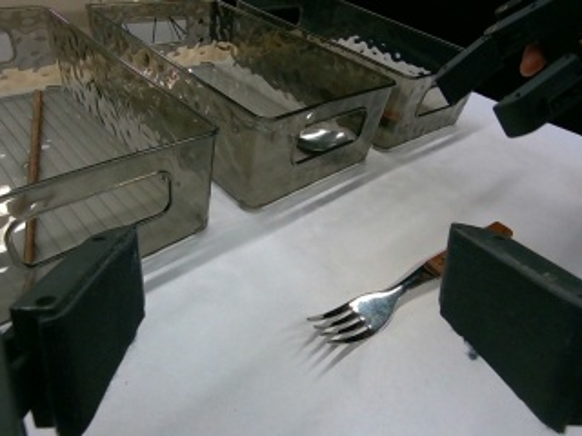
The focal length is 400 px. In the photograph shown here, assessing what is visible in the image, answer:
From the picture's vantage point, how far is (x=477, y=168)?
0.41m

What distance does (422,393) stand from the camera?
20.8 centimetres

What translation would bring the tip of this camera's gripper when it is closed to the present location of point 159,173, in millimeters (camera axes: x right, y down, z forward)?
(-71, -31, 91)

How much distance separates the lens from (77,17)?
35.6cm

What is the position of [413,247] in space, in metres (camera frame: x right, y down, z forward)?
(0.089, 0.022, 0.296)

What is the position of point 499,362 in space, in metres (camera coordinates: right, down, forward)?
(0.042, 0.029, 0.083)

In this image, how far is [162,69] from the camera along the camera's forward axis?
0.30 m

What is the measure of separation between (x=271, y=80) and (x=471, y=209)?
24.9 centimetres

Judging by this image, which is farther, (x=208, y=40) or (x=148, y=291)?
(x=208, y=40)

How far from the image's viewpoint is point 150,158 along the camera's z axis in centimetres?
19.5

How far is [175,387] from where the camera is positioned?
0.18m

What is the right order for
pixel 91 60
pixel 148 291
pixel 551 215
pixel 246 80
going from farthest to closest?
pixel 246 80 → pixel 551 215 → pixel 91 60 → pixel 148 291

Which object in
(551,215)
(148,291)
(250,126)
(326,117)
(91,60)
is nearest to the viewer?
(148,291)

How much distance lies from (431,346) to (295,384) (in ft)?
0.28

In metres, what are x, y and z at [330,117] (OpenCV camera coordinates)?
(0.028, -0.073, 0.289)

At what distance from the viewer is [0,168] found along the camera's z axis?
10.79 inches

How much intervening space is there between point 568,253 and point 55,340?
14.57 inches

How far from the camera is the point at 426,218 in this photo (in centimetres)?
32.7

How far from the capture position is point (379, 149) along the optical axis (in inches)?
15.80

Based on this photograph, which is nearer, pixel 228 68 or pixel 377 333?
pixel 377 333

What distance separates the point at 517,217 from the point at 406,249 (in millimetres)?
128

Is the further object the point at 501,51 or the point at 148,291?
the point at 501,51

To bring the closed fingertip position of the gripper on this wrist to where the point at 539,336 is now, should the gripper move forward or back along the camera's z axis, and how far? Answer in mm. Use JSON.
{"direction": "back", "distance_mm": 40}

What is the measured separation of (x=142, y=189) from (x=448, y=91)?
226 millimetres

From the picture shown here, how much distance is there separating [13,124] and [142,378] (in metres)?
0.27

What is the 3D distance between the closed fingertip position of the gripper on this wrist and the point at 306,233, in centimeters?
17.3

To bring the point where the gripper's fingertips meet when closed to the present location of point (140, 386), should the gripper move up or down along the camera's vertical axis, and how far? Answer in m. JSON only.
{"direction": "down", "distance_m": 0.072}
